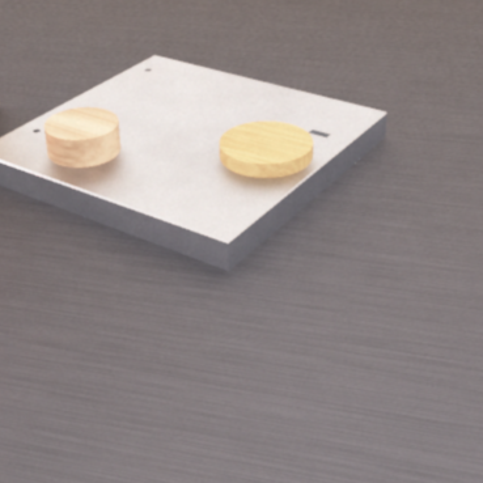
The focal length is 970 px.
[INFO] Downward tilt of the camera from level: 33°
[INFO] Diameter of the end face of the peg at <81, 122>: 3 centimeters
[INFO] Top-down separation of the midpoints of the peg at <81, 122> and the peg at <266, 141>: 9 centimeters
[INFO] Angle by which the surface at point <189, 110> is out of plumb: 90°
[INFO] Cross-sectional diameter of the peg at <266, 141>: 4 centimeters
